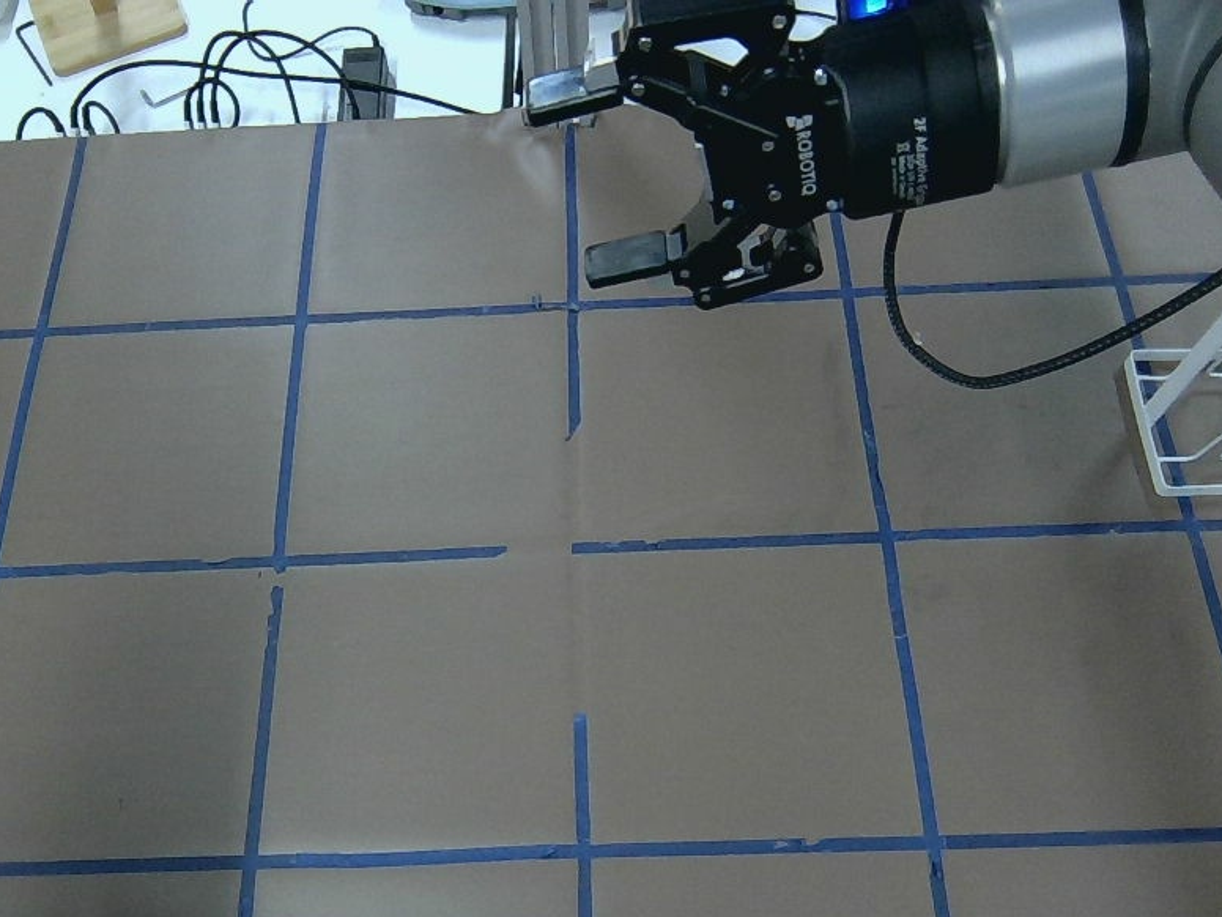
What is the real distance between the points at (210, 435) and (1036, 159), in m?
0.718
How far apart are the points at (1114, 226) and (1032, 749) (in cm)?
50.1
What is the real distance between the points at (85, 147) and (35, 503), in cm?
39.9
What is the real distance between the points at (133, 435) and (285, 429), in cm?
13.3
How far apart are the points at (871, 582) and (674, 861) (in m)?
0.268
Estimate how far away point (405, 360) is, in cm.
96.9
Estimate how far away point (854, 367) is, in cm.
94.2
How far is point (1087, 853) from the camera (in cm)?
76.9
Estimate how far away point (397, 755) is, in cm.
82.4
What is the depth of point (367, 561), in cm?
89.3
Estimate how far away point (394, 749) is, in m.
0.827
